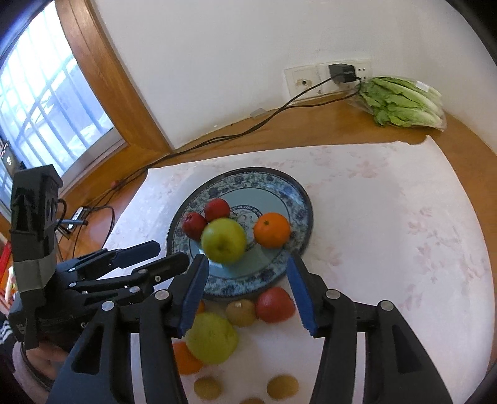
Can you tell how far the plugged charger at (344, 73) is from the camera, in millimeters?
304 mm

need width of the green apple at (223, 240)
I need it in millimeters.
43 mm

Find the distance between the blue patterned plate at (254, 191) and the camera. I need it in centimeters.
24.9 cm

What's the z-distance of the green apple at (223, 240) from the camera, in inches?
6.7 in

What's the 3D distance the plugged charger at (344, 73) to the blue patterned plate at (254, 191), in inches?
13.6 in

